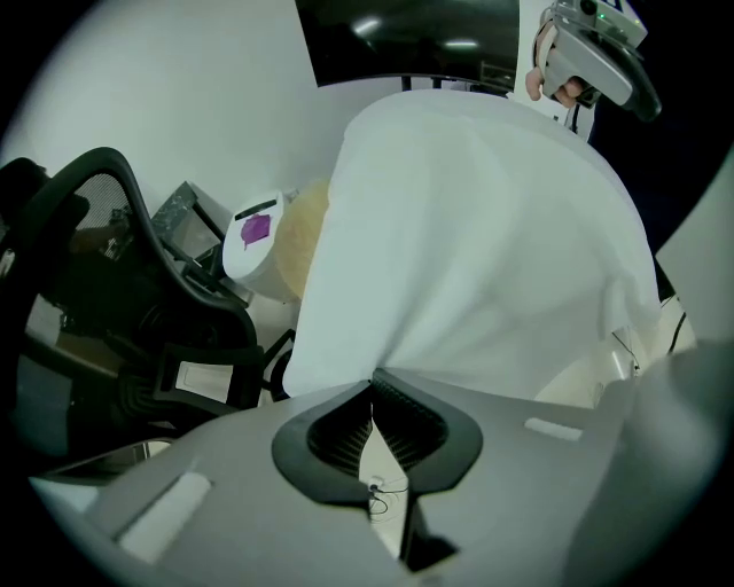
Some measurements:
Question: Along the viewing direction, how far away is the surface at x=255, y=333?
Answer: approx. 50.7 cm

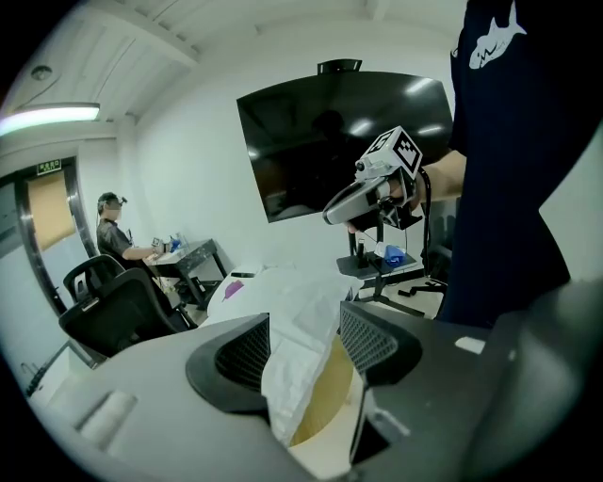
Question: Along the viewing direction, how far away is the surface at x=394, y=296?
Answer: approx. 119.5 cm

